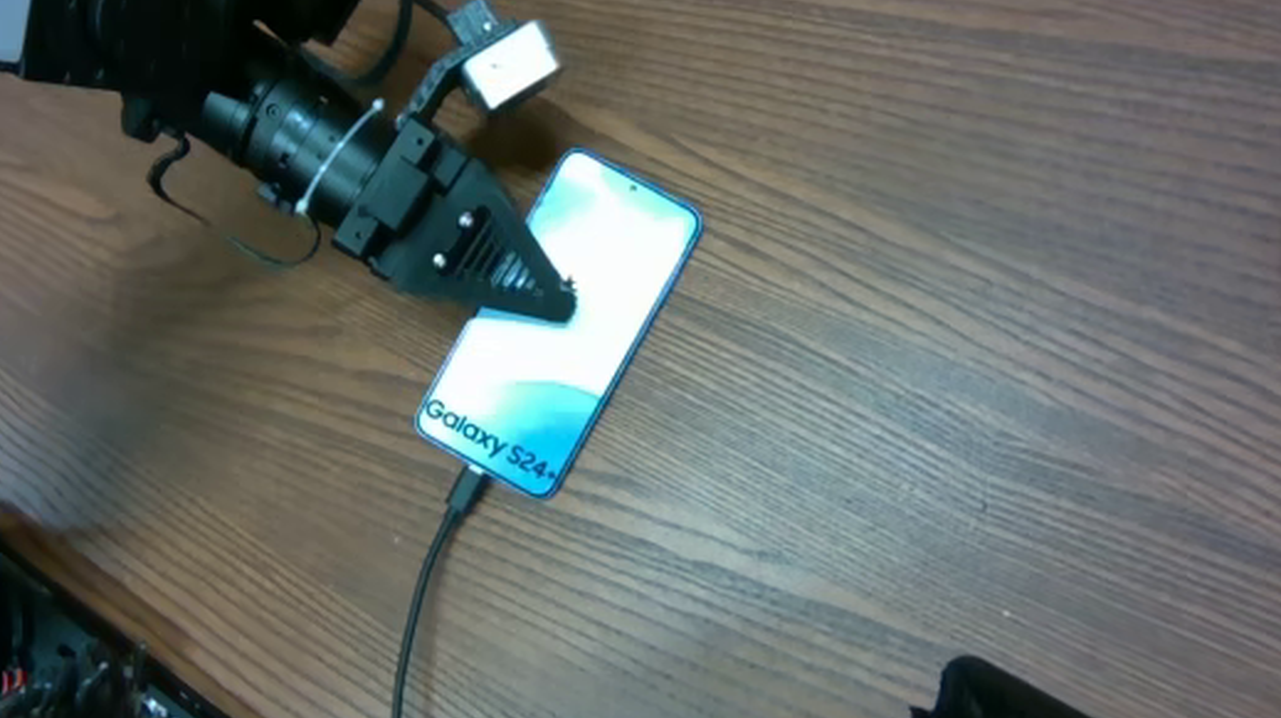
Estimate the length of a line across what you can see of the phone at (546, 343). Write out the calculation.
True span ≈ 16.1 cm
Edges: (478, 466), (638, 182)
Apparent span = √((638 − 478)² + (466 − 182)²) = 326 px
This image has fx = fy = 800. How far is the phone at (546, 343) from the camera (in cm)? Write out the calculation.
Depth = focal length × true span ÷ apparent span = 800 × 16.1 ÷ 326 = 39.5 cm
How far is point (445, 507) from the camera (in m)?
0.402
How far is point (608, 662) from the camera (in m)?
0.369
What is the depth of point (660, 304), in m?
0.389
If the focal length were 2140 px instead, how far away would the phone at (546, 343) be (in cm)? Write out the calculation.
Depth = focal length × true span ÷ apparent span = 2140 × 16.1 ÷ 326 = 105.7 cm
